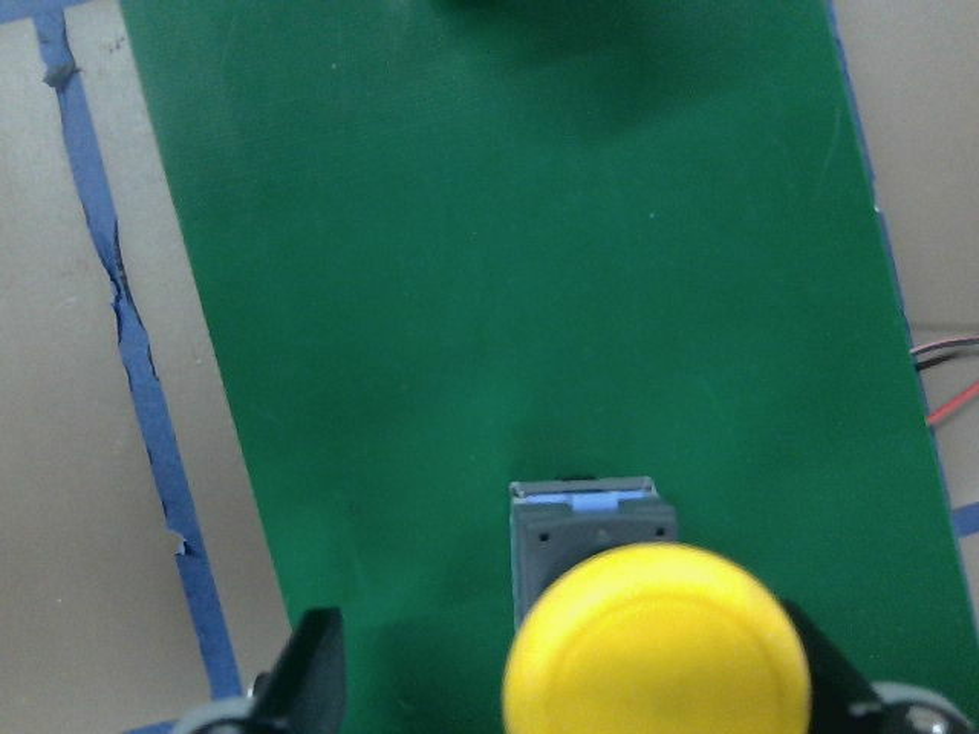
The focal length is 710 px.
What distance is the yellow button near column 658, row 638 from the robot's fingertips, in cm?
~6.5 centimeters

